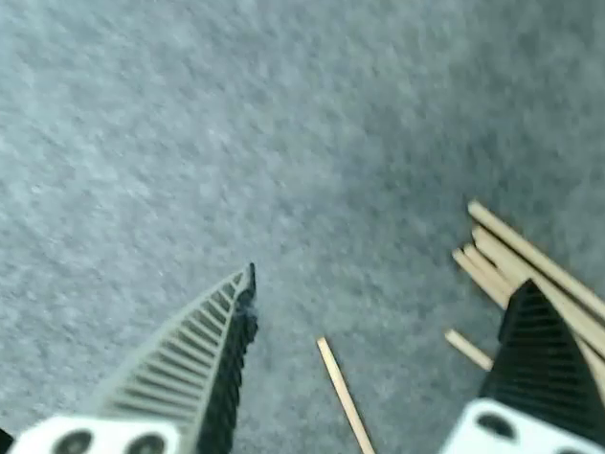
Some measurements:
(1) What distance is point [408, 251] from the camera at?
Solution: 20.7 cm or so.
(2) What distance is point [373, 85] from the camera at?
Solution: 17.7 cm or so.
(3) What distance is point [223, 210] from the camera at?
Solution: 20.1 cm or so.
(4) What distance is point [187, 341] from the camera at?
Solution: 9.9 cm or so.
